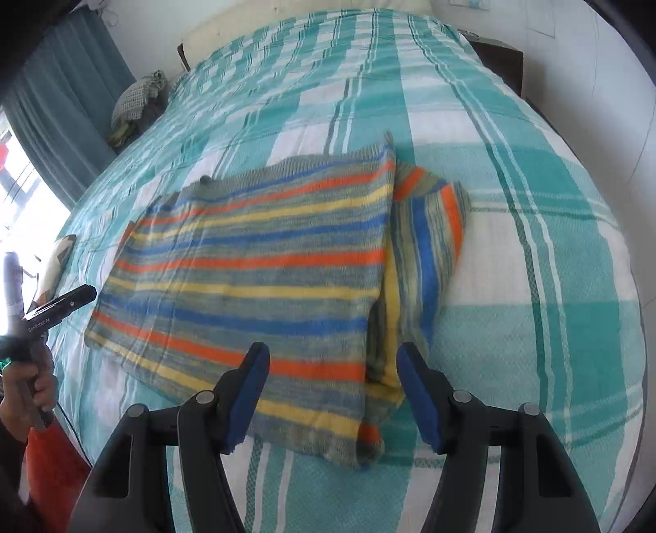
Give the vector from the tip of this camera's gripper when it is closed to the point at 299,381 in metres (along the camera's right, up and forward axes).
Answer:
(-0.020, -0.023, 0.012)

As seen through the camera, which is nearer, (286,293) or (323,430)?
(323,430)

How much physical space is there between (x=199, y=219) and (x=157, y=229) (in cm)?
9.5

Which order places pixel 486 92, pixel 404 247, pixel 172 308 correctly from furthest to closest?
pixel 486 92 > pixel 172 308 > pixel 404 247

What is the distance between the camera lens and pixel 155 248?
26.3 cm

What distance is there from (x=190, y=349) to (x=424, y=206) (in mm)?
208

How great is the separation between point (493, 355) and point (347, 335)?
0.087m

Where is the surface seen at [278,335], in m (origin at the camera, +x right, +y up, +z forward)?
(-0.034, -0.036, 0.159)

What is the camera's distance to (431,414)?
7.0 cm

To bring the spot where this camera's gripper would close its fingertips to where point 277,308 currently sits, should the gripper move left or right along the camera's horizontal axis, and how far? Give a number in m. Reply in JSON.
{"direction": "left", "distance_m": 0.038}

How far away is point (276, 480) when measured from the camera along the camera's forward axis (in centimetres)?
11.4

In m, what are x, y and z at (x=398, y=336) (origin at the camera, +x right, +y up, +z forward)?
(0.037, -0.031, 0.134)

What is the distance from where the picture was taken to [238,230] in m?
0.222

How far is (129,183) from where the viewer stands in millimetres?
480

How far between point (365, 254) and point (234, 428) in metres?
0.130

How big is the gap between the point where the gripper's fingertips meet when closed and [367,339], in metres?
0.023

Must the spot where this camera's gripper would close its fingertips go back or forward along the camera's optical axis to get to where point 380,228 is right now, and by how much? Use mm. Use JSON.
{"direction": "forward", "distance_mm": 40}

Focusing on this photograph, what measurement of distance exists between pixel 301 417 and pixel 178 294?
164 millimetres

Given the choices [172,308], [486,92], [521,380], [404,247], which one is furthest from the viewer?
[486,92]

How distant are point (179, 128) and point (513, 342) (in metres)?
0.951

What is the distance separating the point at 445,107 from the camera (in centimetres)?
22.7

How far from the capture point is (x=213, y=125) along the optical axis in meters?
0.399

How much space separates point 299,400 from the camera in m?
0.135

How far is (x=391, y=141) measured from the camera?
22.0 centimetres

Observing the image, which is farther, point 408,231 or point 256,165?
point 256,165

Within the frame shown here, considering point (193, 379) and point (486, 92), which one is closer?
point (193, 379)

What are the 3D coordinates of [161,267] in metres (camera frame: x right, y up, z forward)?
(-0.192, 0.016, 0.238)
